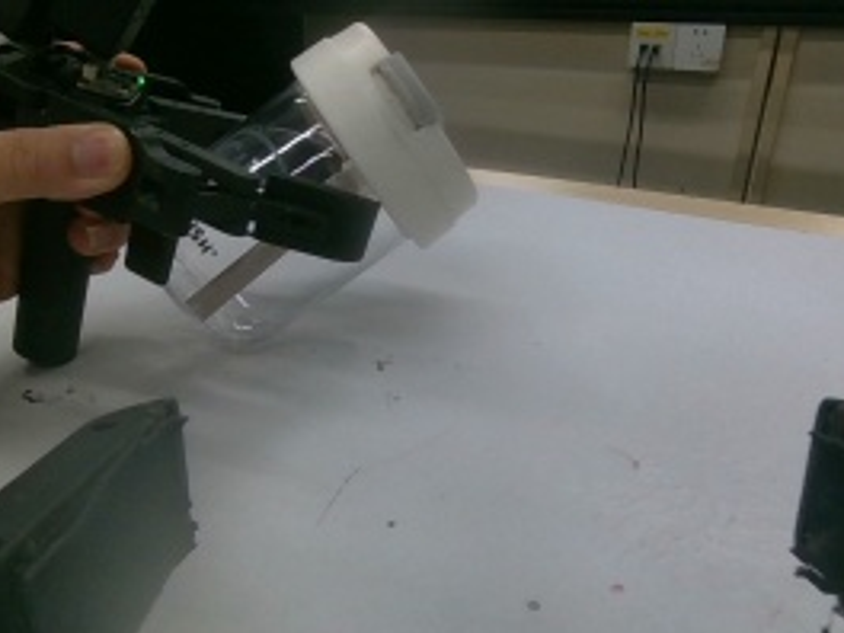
(1) The lid at 372,103 or the wall socket at 688,43, farther from camera? Tell me briefly.
Solution: Probably the wall socket.
(2) Is the lid at 372,103 small enough across to fit a 8 centimeters opening? Write 1 for yes and 0 for no.
Solution: 1
(3) What is the maximum extent of the lid at 372,103? I need it in centimetres. Tell me briefly.
Solution: Maybe 7.6 centimeters.
